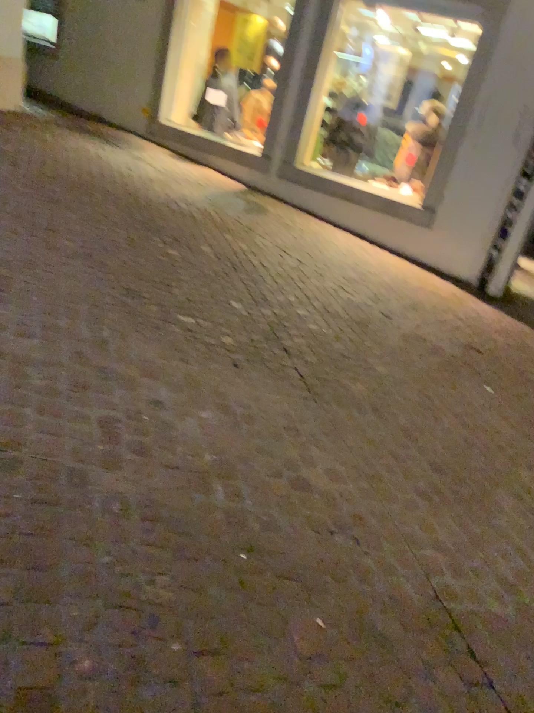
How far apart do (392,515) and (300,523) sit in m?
0.47

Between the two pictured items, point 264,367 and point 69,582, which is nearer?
point 69,582

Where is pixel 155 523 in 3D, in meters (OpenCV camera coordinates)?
(-0.34, 0.54, 1.83)

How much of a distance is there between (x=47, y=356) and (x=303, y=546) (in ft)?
4.30

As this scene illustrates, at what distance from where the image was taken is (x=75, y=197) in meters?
4.64

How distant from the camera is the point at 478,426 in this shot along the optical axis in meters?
3.50

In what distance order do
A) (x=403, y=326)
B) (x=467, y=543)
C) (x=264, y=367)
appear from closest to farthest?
(x=467, y=543), (x=264, y=367), (x=403, y=326)

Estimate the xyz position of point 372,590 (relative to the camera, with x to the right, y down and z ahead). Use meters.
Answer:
(0.35, 0.78, 1.91)

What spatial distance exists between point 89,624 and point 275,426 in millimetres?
1315

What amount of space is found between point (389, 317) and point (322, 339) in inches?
45.8

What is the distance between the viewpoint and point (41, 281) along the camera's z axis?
10.2 ft

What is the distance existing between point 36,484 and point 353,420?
1.65 metres

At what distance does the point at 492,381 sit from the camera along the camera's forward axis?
428 cm

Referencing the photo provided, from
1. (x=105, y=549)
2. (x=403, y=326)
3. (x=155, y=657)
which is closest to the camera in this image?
(x=155, y=657)

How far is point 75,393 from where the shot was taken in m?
2.30

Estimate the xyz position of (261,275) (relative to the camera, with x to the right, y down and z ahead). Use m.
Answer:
(-0.04, -0.57, 4.62)

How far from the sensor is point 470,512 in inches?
102

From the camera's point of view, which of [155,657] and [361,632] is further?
[361,632]

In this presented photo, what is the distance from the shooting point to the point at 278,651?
158 cm

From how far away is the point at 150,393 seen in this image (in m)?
2.50

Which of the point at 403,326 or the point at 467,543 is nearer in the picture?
the point at 467,543

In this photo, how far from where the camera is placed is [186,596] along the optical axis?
1.62 meters

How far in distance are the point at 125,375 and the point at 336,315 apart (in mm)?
2205
